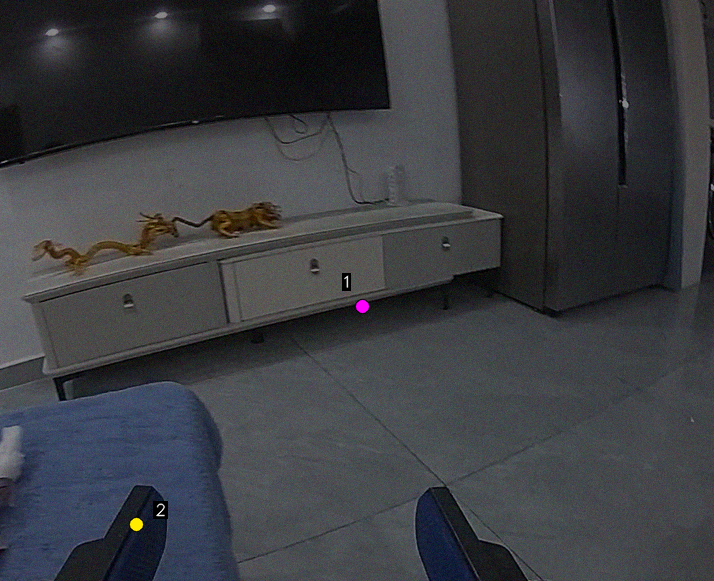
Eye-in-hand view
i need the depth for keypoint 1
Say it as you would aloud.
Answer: seven feet
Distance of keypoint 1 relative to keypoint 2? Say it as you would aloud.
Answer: seven feet
